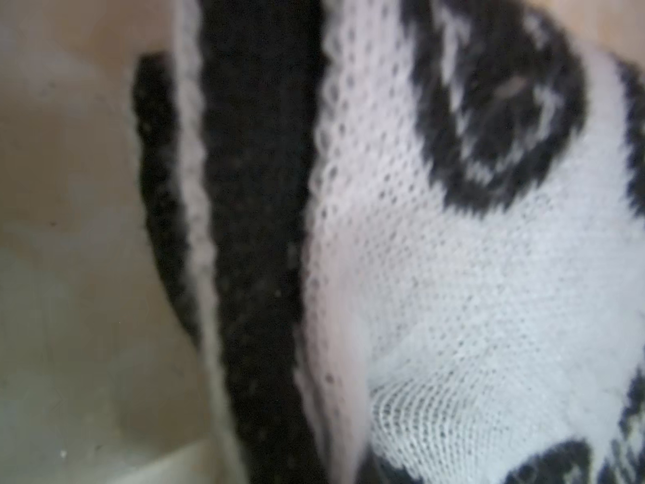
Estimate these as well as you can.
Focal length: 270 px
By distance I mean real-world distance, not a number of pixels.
Can you estimate how far the point at column 130, row 206 is from the point at column 482, row 467?
13.0 cm
Does the point at column 477, row 195 sit beyond the 3 cm mark from the camera?
Yes
Depth of the point at column 635, row 128 from the viewer?
7.8 cm
Find the distance between the point at column 496, row 238 and the camera.
6.8 cm
Which object lies further away from the lens, the point at column 482, row 467 or the point at column 130, row 206?
The point at column 482, row 467
What's the camera's distance to the point at column 179, row 361?
8.0 cm
How far do you reckon the point at column 477, row 195 is from the point at column 635, row 128?
5.7 cm
